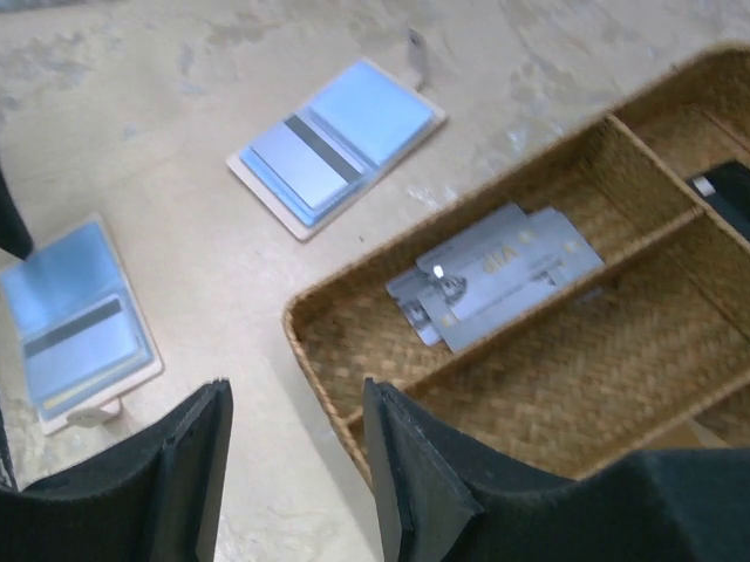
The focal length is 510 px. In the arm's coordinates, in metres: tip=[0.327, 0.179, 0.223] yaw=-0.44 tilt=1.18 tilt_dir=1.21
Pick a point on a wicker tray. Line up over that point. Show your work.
Wicker tray: at (614, 363)
Where the gripper would land: (353, 473)
Error right in the picture ≈ 0.173 m
Error up in the picture ≈ 0.062 m
Picture right, in the arm's axes = (cos(yaw), sin(yaw)) = (cos(-0.44), sin(-0.44)) = (0.905, -0.426)
Picture up, in the arm's axes = (-sin(yaw), cos(yaw)) = (0.426, 0.905)
Move = error right × picture right + error up × picture up = 0.173 × (0.905, -0.426) + 0.062 × (0.426, 0.905) = (0.183, -0.018) m
New position = tip + move = (0.327, 0.179) + (0.183, -0.018) = (0.510, 0.161) m
Distance to move = √(0.183² + (-0.018)²) = 0.184 m
Lined up to begin with (within 0.02 m)? 0.184 ≥ 0.02, so no
